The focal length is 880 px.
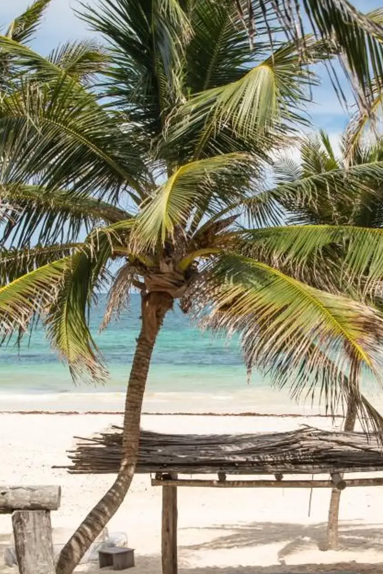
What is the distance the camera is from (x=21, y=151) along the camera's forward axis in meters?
8.67

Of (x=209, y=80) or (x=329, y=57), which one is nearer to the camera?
(x=329, y=57)

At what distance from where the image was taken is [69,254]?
8768mm

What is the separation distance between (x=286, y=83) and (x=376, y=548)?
8644 millimetres

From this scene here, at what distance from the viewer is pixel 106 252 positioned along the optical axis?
8.49 metres

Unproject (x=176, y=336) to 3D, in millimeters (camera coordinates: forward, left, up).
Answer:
(61105, 984, -3480)

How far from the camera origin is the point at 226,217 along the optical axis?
29.8ft

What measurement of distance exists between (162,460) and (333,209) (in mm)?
4010

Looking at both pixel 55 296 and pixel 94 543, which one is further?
pixel 94 543

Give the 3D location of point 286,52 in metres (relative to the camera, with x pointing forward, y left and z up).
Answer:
(8.70, -0.94, 2.27)

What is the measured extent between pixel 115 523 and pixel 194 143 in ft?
30.0

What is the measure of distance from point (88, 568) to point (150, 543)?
1.61m

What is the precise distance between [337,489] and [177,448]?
2591mm

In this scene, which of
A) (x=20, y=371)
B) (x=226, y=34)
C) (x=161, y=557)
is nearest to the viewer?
(x=226, y=34)

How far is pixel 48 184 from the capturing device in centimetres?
893

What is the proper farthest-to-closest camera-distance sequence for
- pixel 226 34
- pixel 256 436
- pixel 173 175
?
pixel 256 436, pixel 226 34, pixel 173 175

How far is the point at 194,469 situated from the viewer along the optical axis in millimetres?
9935

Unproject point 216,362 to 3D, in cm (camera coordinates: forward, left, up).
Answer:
(5077, -146, -441)

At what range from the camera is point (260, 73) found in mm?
7613

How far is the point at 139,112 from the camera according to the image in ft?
30.6

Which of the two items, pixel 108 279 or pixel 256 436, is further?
pixel 256 436

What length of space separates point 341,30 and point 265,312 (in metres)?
4.28

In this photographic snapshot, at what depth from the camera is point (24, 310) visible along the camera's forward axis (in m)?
7.94
